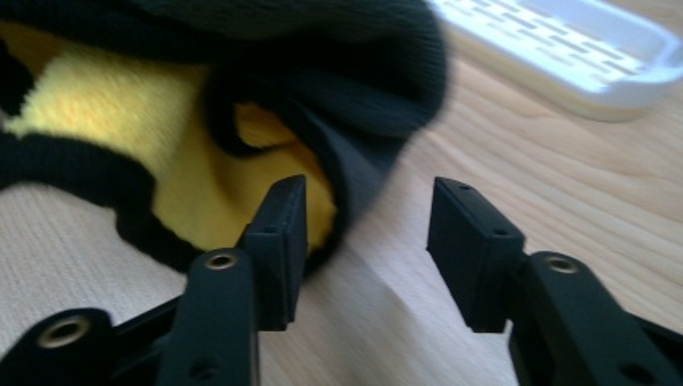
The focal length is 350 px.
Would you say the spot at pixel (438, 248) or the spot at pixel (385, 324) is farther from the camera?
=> The spot at pixel (385, 324)
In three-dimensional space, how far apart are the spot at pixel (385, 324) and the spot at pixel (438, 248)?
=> Approx. 40 millimeters
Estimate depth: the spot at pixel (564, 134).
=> Approx. 173 millimeters
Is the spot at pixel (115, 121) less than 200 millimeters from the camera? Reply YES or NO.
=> YES
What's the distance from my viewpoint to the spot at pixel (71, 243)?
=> Approx. 133 millimeters
